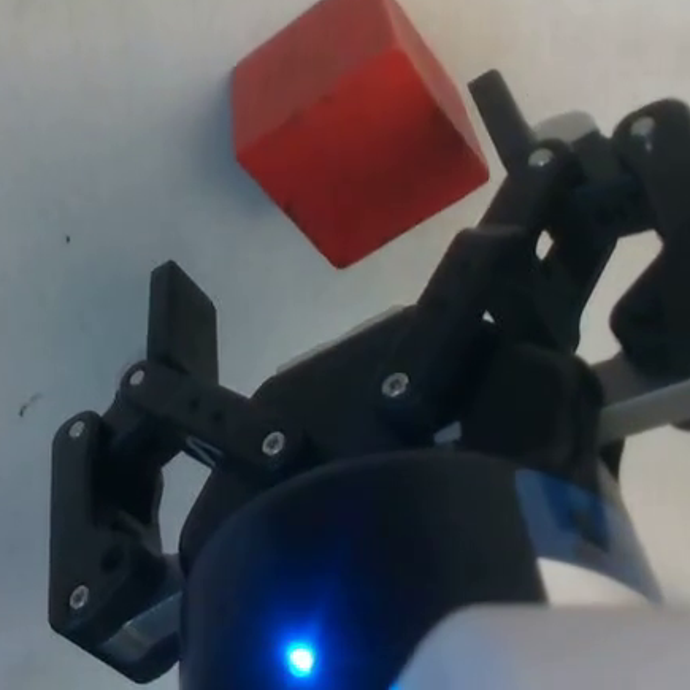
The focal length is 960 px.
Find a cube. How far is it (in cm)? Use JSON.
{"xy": [354, 130], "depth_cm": 23.5}
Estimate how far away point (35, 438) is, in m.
0.385
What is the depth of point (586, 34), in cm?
27.5
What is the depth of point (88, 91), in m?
0.285
